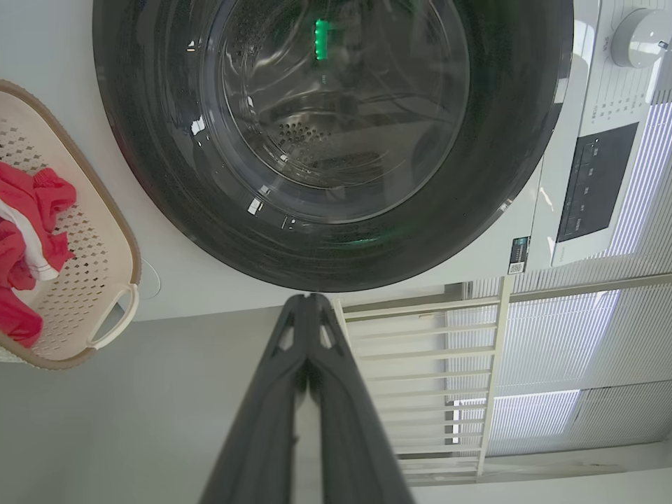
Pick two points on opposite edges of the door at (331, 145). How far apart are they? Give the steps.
True span ≈ 47.3 cm
Edge pixels: (119, 145), (545, 145)
Span in pixels = 545 − 119 = 426 px
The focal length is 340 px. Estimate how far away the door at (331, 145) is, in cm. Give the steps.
Distance = focal length × true span / span in pixels = 340 × 47.3 / 426 = 37.8 cm
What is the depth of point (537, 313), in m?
1.921
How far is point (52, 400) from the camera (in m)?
0.493
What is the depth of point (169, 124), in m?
0.381
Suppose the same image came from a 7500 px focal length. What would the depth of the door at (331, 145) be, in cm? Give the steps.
Distance = focal length × true span / span in pixels = 7500 × 47.3 / 426 = 832.7 cm
